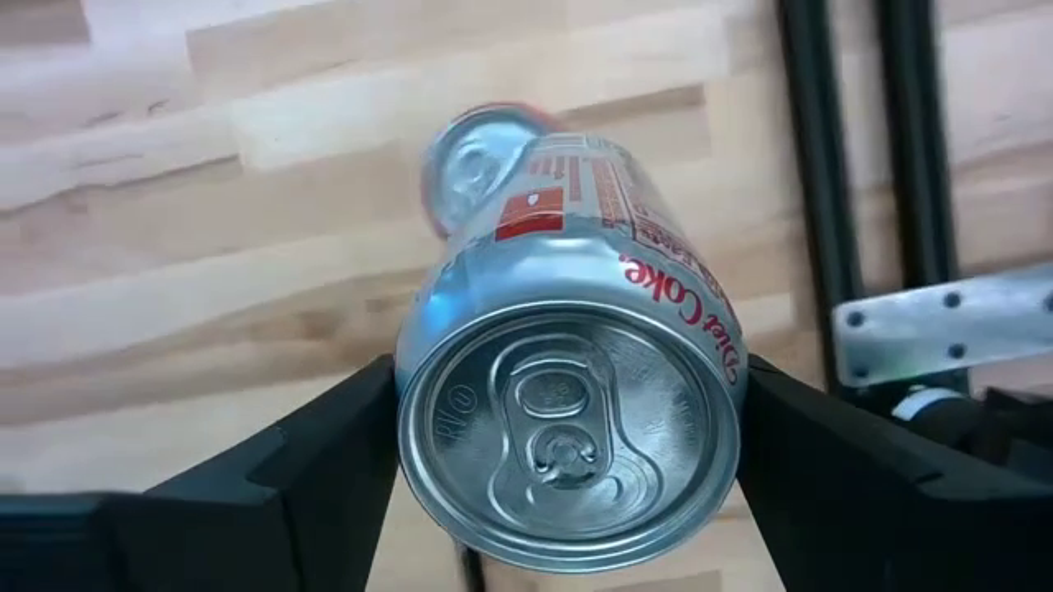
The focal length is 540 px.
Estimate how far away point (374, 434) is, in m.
0.081
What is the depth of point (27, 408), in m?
0.356
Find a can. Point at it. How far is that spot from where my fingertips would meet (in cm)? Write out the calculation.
Where the fingertips would meet: at (576, 389), depth: about 10.9 cm
Can: at (571, 351), depth: about 8.7 cm
Forward = object depth - fingertip depth = 8.7 - 10.9 = -2.2 cm
Right of the fingertips: about -0.3 cm
Down from the fingertips: about -1.0 cm
Distance = sqrt(forward^2 + right^2 + down^2) = sqrt((-2.2)^2 + (-0.3)^2 + (-1.0)^2) = 2.4 cm
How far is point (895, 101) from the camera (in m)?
0.313
